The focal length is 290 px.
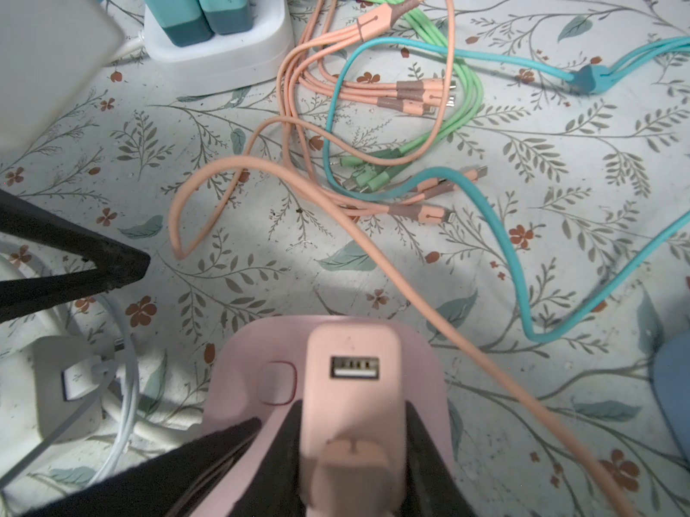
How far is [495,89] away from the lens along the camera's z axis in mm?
193

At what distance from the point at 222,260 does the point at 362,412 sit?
0.431ft

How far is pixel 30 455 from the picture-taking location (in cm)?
12.1

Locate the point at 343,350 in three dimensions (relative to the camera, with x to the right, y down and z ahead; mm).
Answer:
(0, 22, 76)

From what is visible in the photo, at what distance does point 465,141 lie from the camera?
0.599 ft

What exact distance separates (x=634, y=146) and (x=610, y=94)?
40mm

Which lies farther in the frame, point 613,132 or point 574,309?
point 613,132

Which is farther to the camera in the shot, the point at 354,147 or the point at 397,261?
the point at 354,147

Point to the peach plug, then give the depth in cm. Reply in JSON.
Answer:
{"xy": [349, 341], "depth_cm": 7.7}

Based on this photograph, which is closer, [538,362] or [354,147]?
[538,362]

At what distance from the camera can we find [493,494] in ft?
0.41

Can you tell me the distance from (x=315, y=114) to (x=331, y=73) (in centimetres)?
3.7

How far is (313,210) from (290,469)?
0.13 m

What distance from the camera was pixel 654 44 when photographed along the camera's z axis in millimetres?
188

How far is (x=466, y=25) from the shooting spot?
0.21 metres

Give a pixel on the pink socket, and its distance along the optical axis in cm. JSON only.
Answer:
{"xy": [242, 358], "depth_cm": 12.6}

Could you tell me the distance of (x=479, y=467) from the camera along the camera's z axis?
130 millimetres

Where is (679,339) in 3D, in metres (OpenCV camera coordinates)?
(0.152, 0.035, 0.128)

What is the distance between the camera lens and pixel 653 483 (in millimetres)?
122
